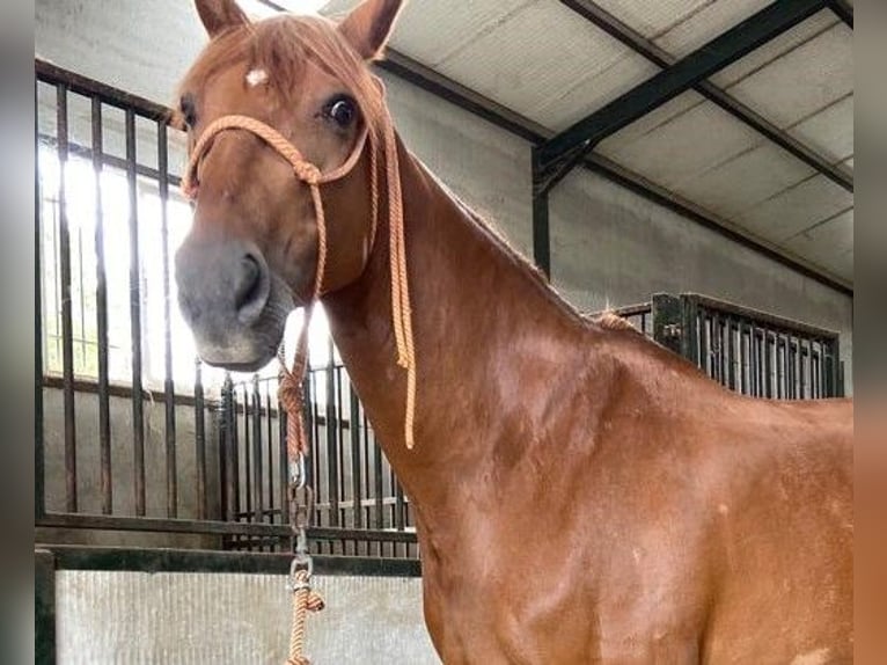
the orange rope at pixel column 394, row 248 camera depth (metres) = 2.58
